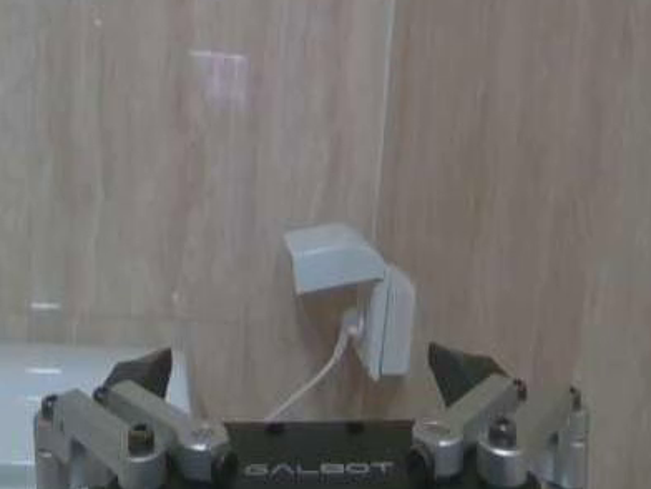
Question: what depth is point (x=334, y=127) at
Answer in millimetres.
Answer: Point (x=334, y=127) sits about 622 mm away.

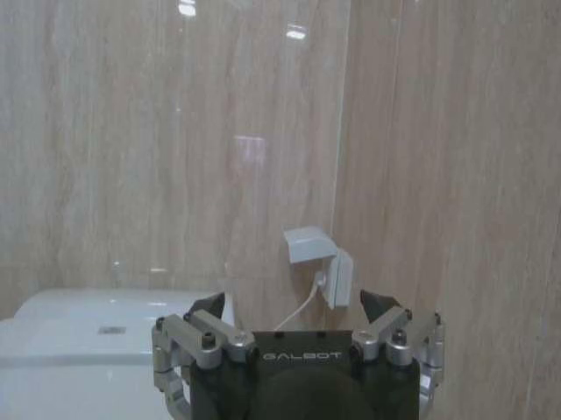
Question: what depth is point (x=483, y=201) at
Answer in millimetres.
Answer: Point (x=483, y=201) sits about 274 mm away.

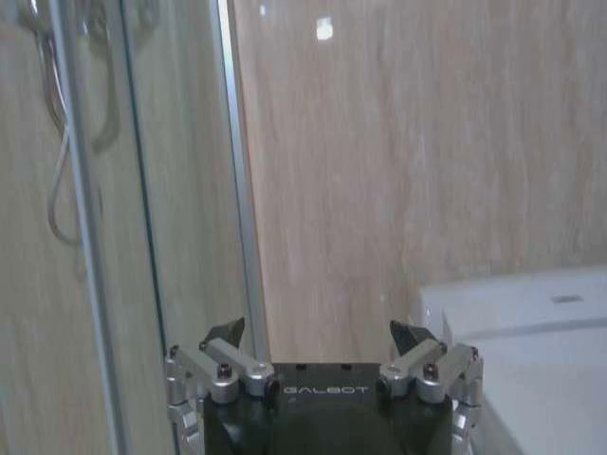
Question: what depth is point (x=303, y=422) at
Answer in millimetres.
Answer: Point (x=303, y=422) sits about 107 mm away.

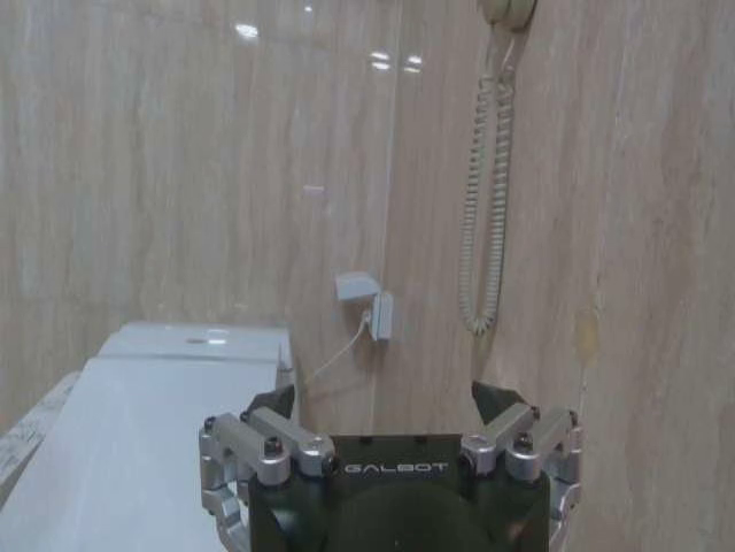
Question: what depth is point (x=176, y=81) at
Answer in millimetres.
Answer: Point (x=176, y=81) sits about 838 mm away.

